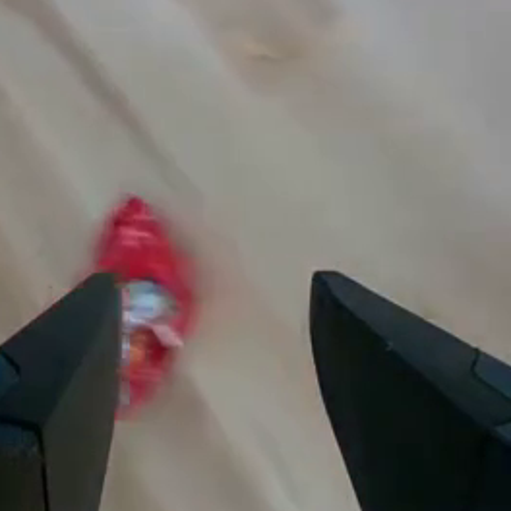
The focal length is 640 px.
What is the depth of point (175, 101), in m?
0.260
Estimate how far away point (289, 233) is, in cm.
23.2
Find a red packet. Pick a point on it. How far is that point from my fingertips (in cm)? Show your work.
Where the fingertips would meet: at (234, 306), depth ≈ 10.9 cm
Red packet: at (140, 254), depth ≈ 24.9 cm
Ahead = object depth − fingertip depth = 24.9 − 10.9 = 14.0 cm
Right of the fingertips ≈ -2.3 cm
Down from the fingertips ≈ 0.4 cm
Distance = √(ahead² + right² + down²) = √(14.0² + (-2.3)² + 0.4²) = 14.2 cm
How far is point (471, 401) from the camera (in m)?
0.063
